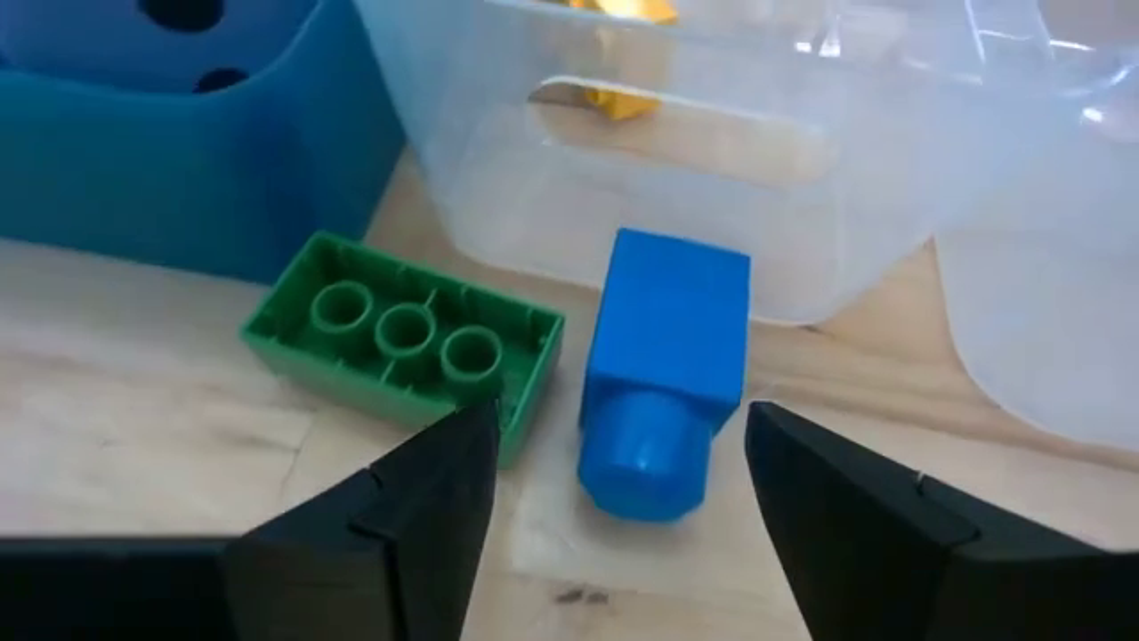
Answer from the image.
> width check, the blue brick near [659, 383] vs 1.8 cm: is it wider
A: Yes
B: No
A
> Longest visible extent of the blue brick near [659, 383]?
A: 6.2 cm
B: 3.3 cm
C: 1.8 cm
A
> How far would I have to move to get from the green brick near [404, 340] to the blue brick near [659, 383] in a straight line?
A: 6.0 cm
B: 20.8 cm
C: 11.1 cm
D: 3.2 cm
A
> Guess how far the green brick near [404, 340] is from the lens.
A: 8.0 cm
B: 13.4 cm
B
